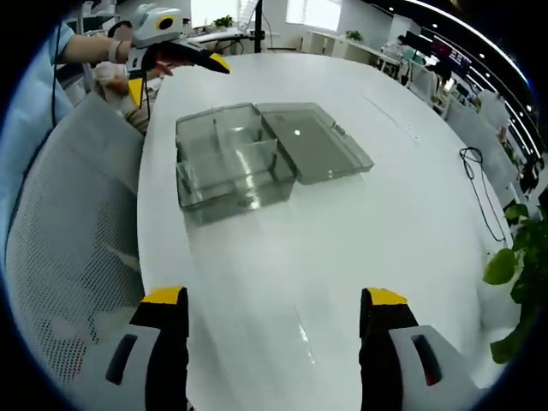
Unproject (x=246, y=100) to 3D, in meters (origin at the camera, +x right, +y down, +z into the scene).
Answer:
(-0.059, -0.227, 0.326)

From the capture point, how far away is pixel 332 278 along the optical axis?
0.553 feet

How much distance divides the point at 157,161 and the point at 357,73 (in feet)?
2.73

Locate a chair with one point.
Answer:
(78, 258)

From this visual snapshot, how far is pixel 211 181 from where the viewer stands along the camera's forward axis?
20.7 centimetres

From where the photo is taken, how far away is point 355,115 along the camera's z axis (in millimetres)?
335

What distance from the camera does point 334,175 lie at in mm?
190

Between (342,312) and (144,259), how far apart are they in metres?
0.22

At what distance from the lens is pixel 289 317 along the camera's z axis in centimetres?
14.8

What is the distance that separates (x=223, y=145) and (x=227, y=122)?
40 mm

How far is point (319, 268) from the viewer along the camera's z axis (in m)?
0.17

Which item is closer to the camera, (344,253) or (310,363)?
(310,363)

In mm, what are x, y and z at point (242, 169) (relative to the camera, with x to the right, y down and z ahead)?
(-38, -48, 211)

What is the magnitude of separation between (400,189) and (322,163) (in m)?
0.15

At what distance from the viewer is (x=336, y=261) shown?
0.18 meters

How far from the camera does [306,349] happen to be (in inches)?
5.20

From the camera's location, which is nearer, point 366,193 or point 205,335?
point 205,335

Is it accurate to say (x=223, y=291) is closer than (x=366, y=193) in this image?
Yes
